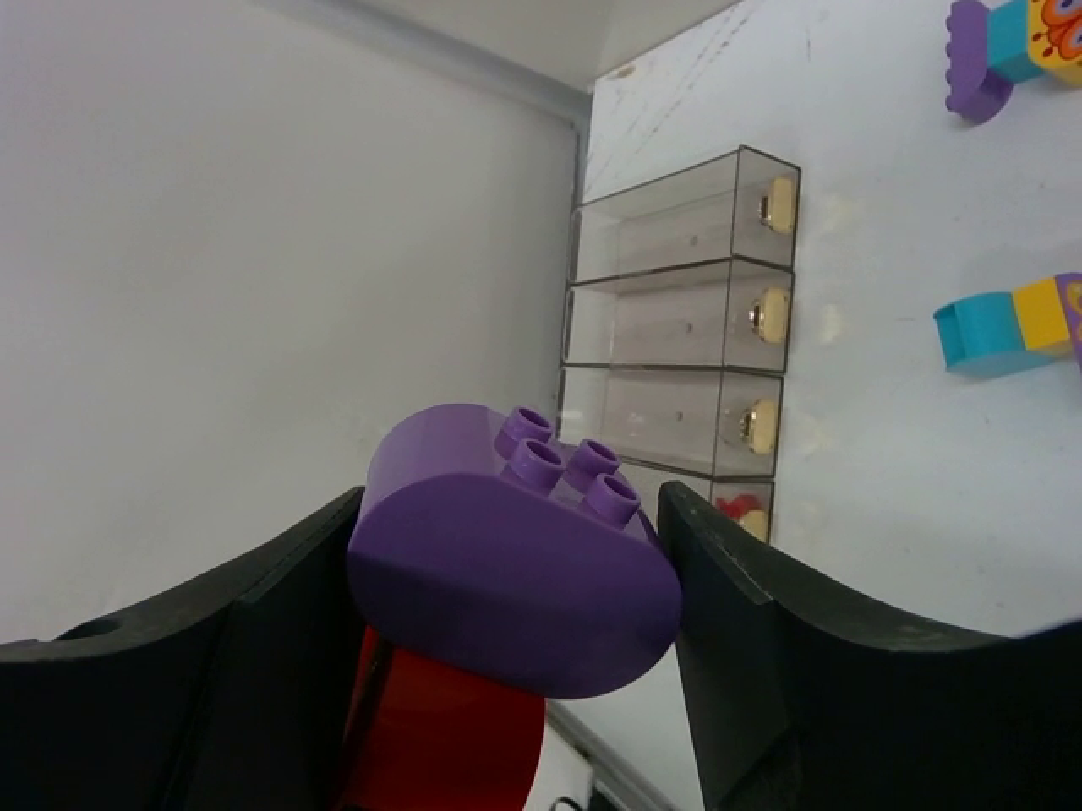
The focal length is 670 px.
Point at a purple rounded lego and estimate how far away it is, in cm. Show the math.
Pixel: (509, 561)
Endpoints: (366, 496), (680, 600)
Span in the image = √((680 - 366)² + (600 - 496)²) = 331 px
Physical span ≈ 5.9 cm
Depth = focal length · physical span / span in the image = 670 · 5.9 / 331 = 11.9 cm
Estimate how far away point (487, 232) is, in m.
0.81
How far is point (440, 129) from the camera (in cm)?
76.6
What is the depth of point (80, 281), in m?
0.59
